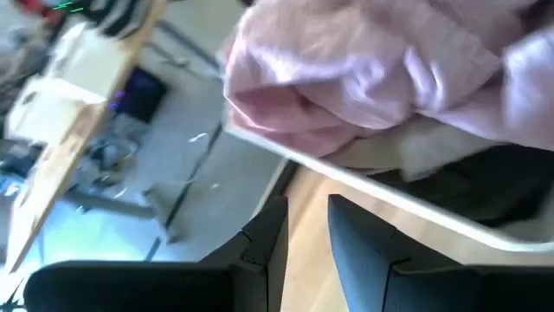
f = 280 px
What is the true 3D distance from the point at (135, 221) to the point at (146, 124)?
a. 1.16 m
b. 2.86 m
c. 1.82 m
a
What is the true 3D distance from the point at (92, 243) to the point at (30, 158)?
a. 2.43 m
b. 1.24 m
b
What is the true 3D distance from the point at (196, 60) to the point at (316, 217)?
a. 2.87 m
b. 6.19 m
a
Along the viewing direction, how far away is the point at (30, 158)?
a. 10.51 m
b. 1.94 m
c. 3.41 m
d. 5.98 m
b
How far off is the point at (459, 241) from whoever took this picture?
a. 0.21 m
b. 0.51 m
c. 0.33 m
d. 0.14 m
c
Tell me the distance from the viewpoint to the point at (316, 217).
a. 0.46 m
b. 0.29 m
a
